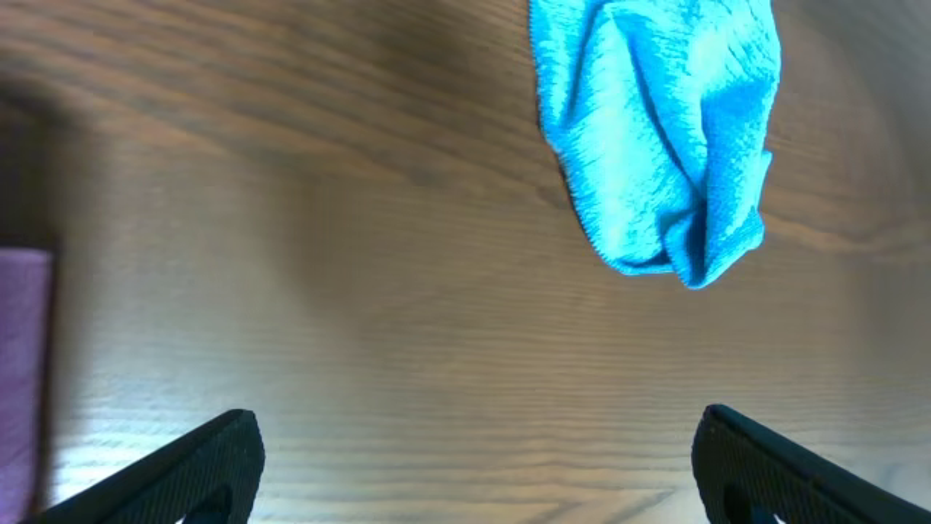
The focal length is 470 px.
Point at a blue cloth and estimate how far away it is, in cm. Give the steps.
Pixel: (658, 67)
Edges: (550, 144), (762, 144)
Size in the image = 762 - 550 = 212 px
Actual size ≈ 13.8 cm
Depth = focal length * actual size / size in the image = 470 * 13.8 / 212 = 30.6 cm
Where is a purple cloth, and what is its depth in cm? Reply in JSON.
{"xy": [24, 262], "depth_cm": 17.4}
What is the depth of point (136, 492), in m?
0.06
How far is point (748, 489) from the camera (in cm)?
6.9
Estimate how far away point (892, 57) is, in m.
0.45
